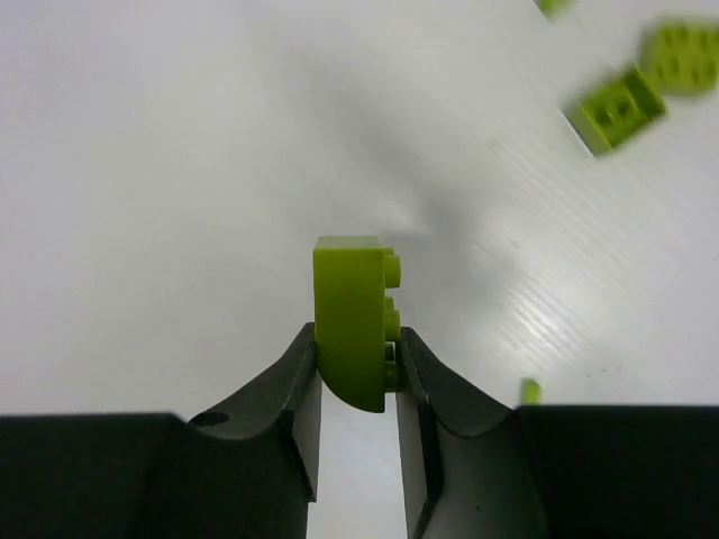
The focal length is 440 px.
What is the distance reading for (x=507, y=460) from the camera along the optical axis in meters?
0.04

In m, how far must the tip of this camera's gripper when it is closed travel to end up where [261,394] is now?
0.06

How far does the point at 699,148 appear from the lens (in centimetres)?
23.0

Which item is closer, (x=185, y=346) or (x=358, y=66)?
(x=358, y=66)

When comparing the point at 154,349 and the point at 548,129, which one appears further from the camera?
the point at 154,349

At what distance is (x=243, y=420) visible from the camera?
75 millimetres

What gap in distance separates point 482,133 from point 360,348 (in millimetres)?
173

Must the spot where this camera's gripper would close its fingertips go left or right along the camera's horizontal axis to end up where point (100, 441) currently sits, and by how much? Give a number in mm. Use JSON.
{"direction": "left", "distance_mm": 17}

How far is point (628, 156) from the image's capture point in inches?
9.30

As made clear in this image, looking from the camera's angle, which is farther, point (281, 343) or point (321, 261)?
point (281, 343)

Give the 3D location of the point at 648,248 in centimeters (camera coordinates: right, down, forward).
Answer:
(15.4, -1.4, 24.0)

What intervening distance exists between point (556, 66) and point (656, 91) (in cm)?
5.1

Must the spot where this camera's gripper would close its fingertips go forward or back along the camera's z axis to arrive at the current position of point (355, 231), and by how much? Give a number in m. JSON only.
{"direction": "forward", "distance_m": 0.115}

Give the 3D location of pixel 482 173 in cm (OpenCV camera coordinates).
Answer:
(6.5, -5.7, 24.9)

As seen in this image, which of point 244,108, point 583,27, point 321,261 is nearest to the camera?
point 321,261

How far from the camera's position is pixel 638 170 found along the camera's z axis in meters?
0.24

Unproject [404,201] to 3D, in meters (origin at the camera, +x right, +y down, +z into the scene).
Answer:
(0.022, -0.043, 0.258)

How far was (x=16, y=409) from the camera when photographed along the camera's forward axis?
317 mm

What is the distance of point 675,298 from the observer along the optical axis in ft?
0.79

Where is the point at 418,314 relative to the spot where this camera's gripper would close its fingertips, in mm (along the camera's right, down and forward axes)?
(33, 2, 114)

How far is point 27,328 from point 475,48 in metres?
0.35

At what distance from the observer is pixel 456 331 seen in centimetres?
26.1

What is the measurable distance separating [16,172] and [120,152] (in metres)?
0.08

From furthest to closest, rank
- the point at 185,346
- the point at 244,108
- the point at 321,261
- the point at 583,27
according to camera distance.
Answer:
1. the point at 185,346
2. the point at 244,108
3. the point at 583,27
4. the point at 321,261

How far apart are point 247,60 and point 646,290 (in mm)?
265

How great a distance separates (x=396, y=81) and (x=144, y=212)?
178mm

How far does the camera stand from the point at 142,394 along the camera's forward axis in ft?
0.98
